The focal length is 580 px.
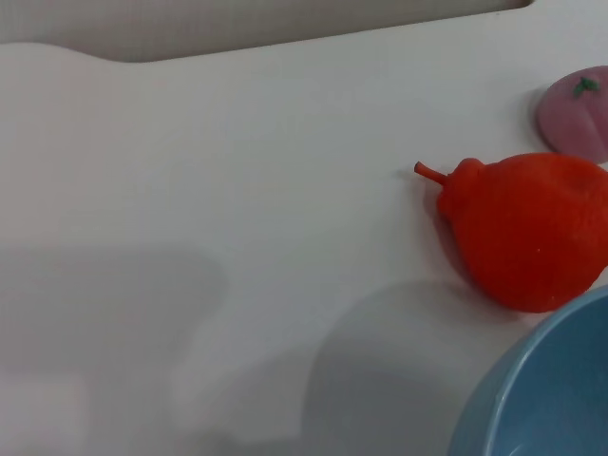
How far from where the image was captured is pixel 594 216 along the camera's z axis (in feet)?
0.88

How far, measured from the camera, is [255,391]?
0.817 ft

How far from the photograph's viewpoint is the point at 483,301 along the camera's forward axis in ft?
1.00

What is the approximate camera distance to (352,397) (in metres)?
0.26

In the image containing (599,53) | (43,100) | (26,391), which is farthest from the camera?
(599,53)

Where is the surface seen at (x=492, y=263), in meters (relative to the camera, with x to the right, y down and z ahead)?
(0.094, 0.016, 0.282)

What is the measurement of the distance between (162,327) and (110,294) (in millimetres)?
27

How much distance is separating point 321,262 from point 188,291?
0.07m

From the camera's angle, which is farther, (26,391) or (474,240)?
(474,240)

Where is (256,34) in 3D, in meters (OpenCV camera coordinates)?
(-0.026, -0.123, 0.363)

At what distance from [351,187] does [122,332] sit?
5.60 inches

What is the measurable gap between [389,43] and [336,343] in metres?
0.21

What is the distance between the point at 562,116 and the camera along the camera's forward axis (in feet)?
1.19

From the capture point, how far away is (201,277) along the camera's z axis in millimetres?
266

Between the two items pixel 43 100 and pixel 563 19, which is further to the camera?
pixel 563 19

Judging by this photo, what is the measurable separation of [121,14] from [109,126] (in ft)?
0.21

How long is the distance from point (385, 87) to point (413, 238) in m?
0.11

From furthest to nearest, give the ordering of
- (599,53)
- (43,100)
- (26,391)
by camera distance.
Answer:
(599,53) → (43,100) → (26,391)

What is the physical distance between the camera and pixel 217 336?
255 mm

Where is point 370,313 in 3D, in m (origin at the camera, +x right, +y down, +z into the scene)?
(0.036, 0.041, 0.283)

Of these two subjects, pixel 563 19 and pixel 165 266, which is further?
pixel 563 19

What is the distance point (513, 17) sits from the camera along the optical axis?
17.28 inches

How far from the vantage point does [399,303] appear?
0.954 ft
